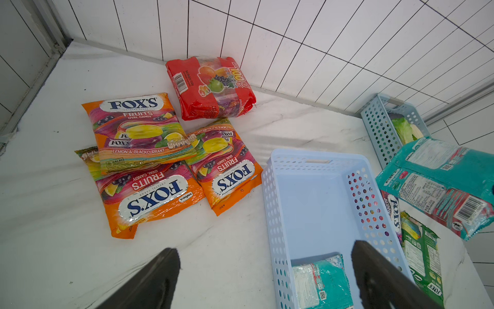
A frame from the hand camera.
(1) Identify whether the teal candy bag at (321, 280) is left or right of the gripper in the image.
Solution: right
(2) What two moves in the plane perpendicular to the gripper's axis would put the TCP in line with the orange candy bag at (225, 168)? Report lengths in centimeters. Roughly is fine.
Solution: 5 to the left; 8 down
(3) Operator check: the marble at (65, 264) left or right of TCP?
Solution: left
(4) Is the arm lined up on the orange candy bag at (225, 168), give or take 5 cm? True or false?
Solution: false
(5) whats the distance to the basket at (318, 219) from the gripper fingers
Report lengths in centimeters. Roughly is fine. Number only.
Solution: 34
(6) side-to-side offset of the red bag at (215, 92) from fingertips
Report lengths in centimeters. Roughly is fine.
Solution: 8 to the left
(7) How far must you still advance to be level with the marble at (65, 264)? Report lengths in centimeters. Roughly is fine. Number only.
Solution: 8
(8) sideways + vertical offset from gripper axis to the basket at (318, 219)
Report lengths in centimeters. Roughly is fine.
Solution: 14 to the right; 21 down
